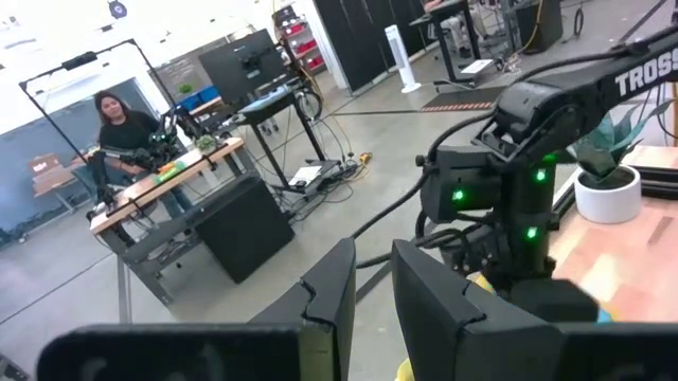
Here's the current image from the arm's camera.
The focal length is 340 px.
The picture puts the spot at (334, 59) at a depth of 5.4 m.
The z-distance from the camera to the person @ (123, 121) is 2.9 m.
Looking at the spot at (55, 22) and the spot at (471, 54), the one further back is the spot at (471, 54).
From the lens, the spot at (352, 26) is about 5.3 m away.
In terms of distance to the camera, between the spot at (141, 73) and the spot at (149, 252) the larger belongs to the spot at (141, 73).
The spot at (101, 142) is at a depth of 2.8 m.
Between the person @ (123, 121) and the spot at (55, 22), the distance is 2.1 m.
